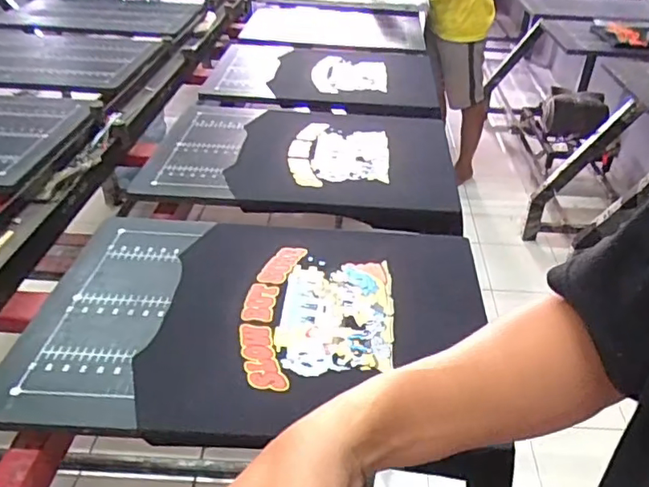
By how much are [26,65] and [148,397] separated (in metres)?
1.354

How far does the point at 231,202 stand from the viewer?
1039 millimetres

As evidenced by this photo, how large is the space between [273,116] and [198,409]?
0.894 metres

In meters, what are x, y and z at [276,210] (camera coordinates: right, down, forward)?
(-0.088, -0.060, 1.045)

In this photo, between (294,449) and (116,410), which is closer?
(294,449)

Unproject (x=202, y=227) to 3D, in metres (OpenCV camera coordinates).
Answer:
(-0.204, -0.028, 0.952)

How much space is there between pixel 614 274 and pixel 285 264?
0.573 m

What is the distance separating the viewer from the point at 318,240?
919 millimetres

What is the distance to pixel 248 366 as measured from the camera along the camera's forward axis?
2.273ft

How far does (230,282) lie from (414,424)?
20.52 inches

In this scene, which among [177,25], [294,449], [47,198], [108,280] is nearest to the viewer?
[294,449]

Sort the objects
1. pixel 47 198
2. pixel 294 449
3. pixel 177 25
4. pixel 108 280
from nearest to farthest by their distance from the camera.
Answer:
pixel 294 449
pixel 108 280
pixel 47 198
pixel 177 25

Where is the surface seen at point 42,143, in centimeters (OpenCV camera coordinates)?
(-57.7, -20.5, 118.8)

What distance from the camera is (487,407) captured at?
35.4 cm

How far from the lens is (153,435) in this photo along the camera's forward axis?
2.054 feet

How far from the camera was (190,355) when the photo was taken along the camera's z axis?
70.9cm

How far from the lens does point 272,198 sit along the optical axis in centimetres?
103.9

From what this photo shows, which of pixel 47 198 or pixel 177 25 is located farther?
pixel 177 25

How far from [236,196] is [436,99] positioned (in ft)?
6.232

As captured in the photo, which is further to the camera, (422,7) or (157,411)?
(422,7)

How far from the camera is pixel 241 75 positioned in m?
1.626

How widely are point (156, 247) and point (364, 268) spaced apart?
0.333 m

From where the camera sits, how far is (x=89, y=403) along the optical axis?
65.0 cm
